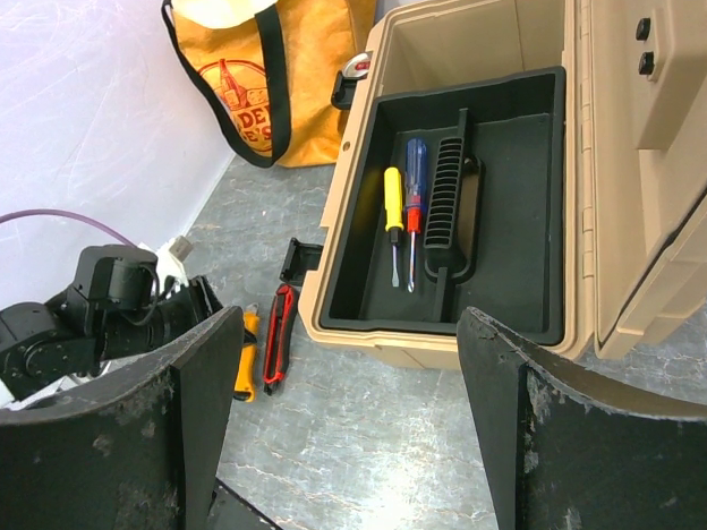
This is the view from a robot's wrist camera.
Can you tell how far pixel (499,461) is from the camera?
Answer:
110 millimeters.
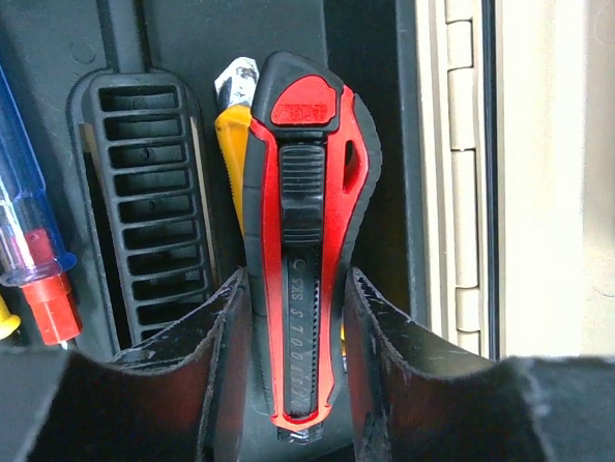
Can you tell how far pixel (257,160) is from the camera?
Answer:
110 millimeters.
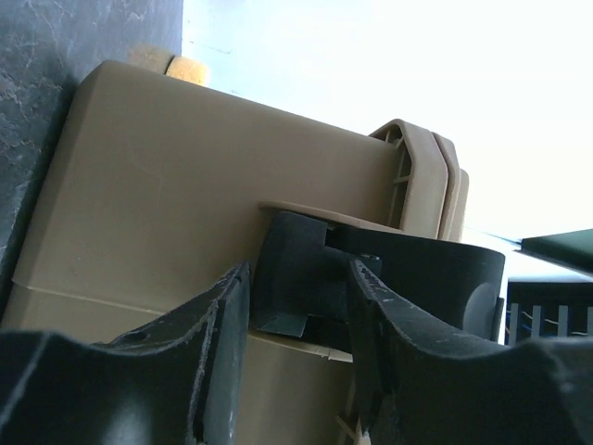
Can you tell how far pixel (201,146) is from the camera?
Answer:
165 millimeters.
